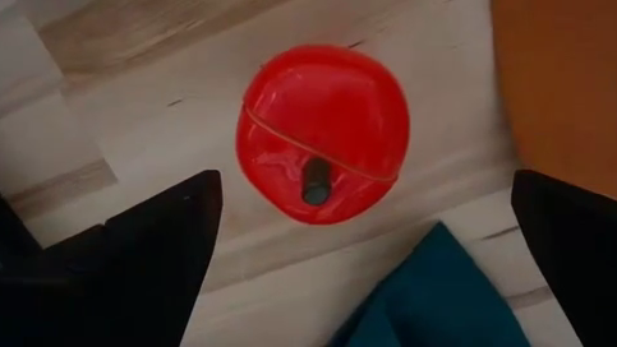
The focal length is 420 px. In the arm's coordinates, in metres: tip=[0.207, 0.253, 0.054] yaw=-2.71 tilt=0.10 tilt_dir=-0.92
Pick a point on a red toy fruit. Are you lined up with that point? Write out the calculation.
Red toy fruit: pixel (322, 134)
Spot straight below the gripper: (368, 176)
Offset right in the picture ≈ -0.013 m
Offset up in the picture ≈ 0.013 m
Picture right, in the arm's axes = (cos(yaw), sin(yaw)) = (cos(-2.71), sin(-2.71)) = (-0.908, -0.418)
Picture up, in the arm's axes = (-sin(yaw), cos(yaw)) = (0.418, -0.908)
Move = offset right * picture right + offset up * picture up = -0.013 * (-0.908, -0.418) + 0.013 * (0.418, -0.908) = (0.017, -0.006) m
New position = tip + move = (0.207, 0.253) + (0.017, -0.006) = (0.224, 0.247) m
Length of the move = sqrt(0.017^2 + (-0.006)^2) = 0.018 m
Lined up (within 0.02 m)? 0.018 < 0.02, so yes
